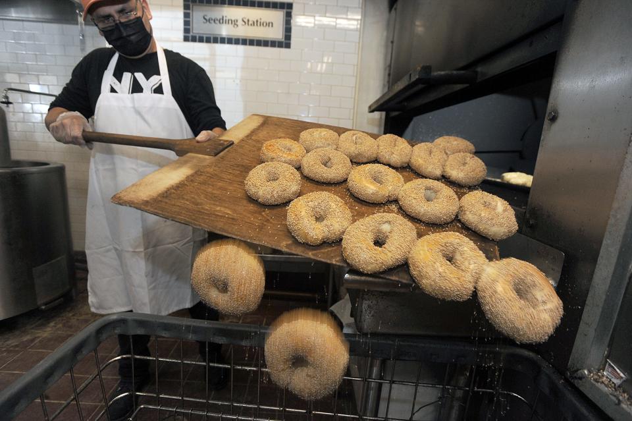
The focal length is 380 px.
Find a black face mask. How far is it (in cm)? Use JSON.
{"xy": [129, 37], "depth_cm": 105.0}
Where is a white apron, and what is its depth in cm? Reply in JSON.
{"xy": [129, 232], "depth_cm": 113.9}
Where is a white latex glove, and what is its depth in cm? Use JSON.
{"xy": [70, 129], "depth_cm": 100.3}
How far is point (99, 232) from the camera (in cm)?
117.4
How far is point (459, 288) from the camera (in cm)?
56.7
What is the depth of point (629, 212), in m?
0.529
